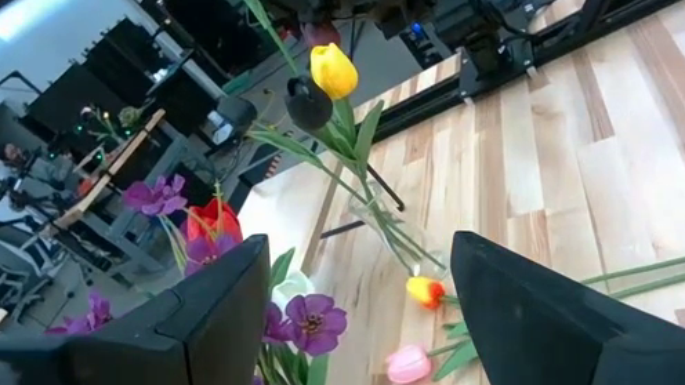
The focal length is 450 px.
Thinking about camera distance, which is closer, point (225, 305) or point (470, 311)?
point (225, 305)

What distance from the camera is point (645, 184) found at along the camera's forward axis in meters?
0.455

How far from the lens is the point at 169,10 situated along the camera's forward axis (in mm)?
4557

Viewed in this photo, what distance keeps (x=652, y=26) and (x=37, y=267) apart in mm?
4590

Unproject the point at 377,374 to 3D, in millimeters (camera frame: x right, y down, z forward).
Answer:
(39, 203, 508)

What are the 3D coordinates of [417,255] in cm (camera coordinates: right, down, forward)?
(9.2, 7.8, 55.9)

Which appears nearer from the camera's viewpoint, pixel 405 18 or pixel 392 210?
pixel 405 18

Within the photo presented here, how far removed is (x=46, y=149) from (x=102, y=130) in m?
0.477

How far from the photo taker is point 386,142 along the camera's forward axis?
85.6 centimetres

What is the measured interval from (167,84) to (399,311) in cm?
389.1

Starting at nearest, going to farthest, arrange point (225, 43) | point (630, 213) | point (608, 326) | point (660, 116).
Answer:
point (608, 326)
point (630, 213)
point (660, 116)
point (225, 43)

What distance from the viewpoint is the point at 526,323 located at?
0.077 meters

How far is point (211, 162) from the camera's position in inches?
164.12

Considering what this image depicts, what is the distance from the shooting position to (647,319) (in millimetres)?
67

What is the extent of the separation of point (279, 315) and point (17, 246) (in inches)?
177.29

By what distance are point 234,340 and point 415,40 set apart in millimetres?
2539

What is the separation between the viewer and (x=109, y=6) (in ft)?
14.277

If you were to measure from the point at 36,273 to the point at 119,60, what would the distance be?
205.5 centimetres

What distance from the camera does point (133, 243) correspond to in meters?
3.365

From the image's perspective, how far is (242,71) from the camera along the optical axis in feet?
16.369

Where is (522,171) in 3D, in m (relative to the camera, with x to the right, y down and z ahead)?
(0.227, -0.027, 0.575)

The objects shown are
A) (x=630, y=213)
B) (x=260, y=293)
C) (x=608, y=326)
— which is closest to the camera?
(x=608, y=326)

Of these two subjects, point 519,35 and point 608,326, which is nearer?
point 608,326
